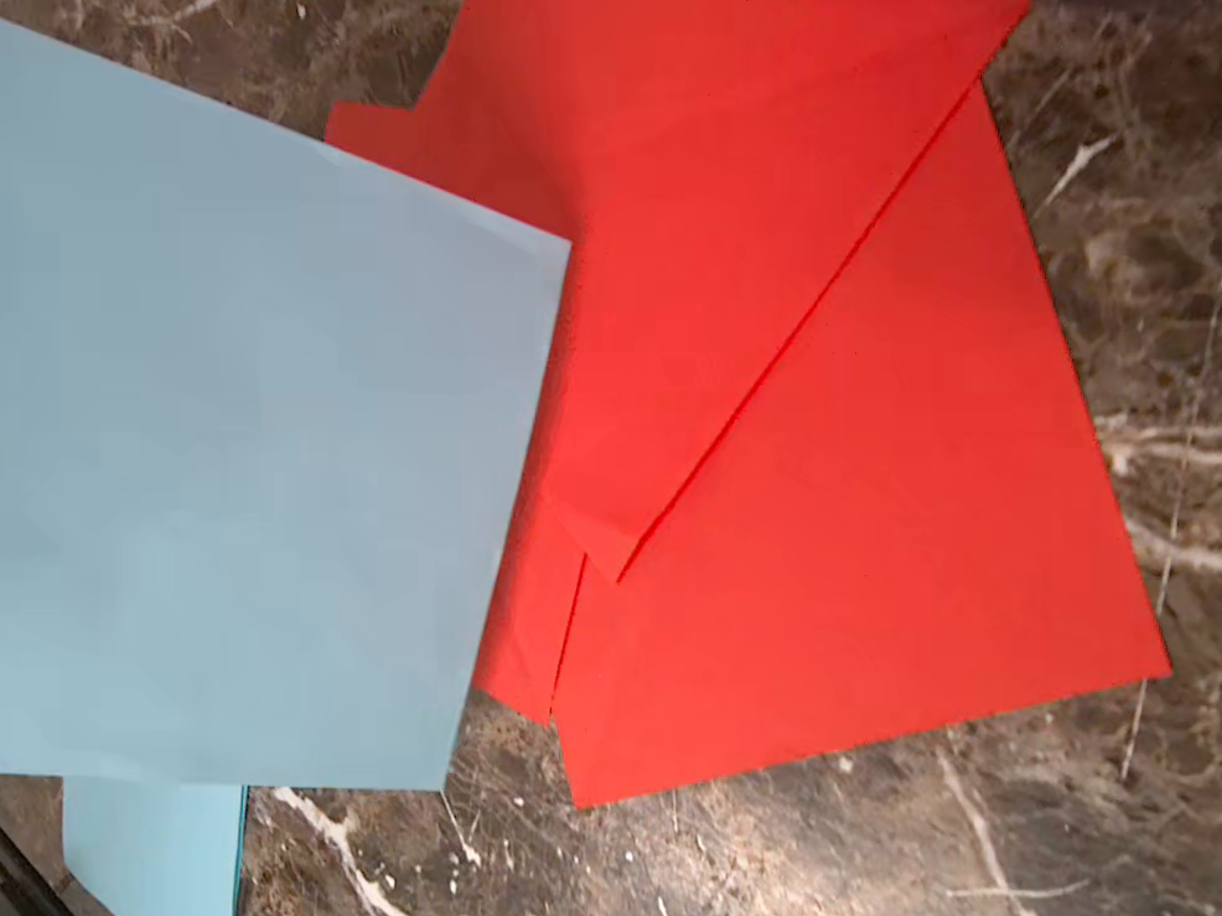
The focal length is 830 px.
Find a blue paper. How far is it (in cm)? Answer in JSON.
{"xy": [145, 371], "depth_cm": 22.5}
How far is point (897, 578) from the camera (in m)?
0.228
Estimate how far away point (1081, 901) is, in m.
0.205
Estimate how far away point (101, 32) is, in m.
0.471
